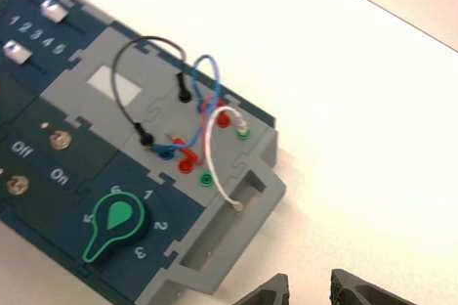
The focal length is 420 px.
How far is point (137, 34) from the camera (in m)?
0.41
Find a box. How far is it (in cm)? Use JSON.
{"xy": [109, 234], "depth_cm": 33.2}
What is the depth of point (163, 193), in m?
0.36
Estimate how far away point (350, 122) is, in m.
0.49
